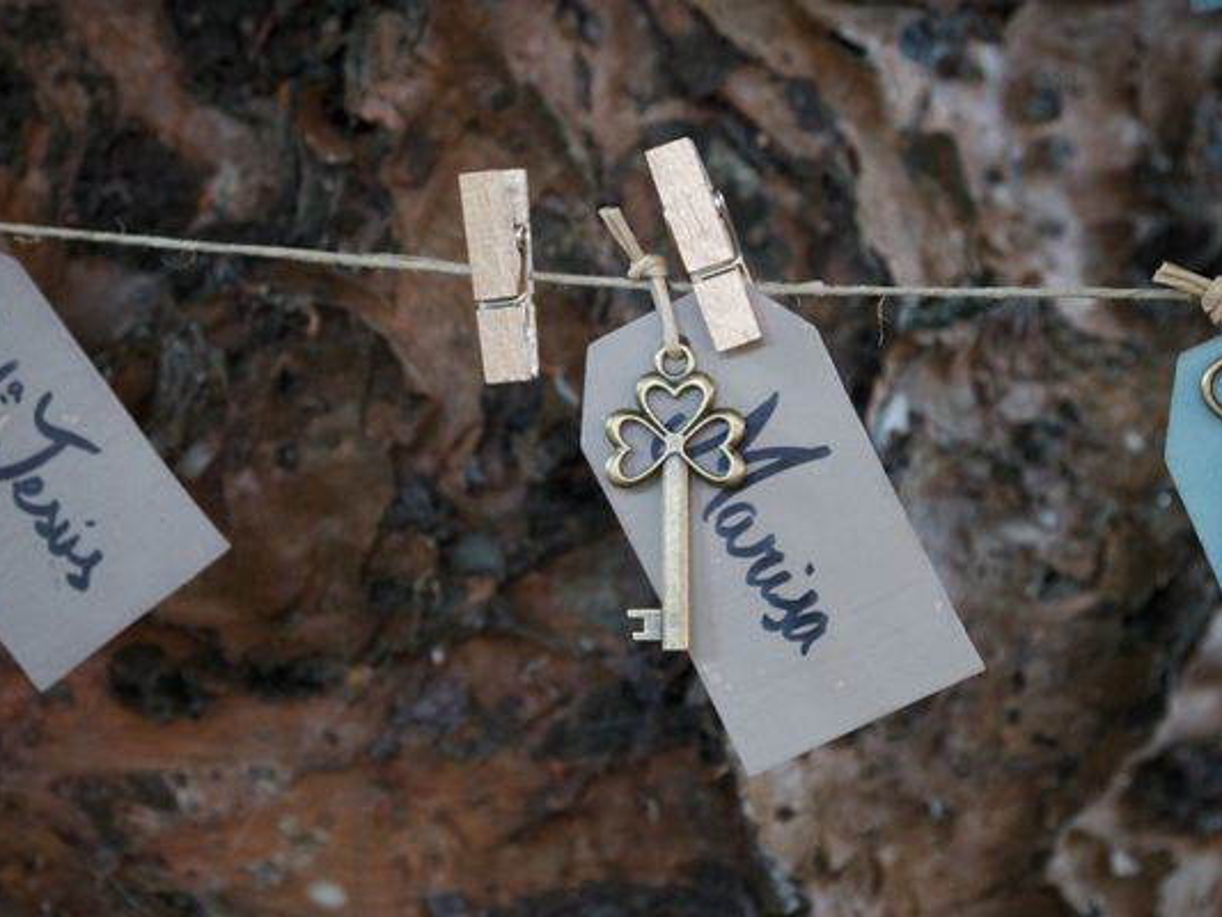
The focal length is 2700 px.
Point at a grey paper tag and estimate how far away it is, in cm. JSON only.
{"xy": [789, 546], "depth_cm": 45.8}
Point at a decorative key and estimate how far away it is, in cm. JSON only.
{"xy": [677, 459], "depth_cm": 45.7}
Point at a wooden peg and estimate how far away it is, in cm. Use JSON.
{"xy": [500, 271], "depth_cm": 46.3}
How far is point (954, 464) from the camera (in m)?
0.611
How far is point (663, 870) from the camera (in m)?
0.631
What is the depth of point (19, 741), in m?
0.630
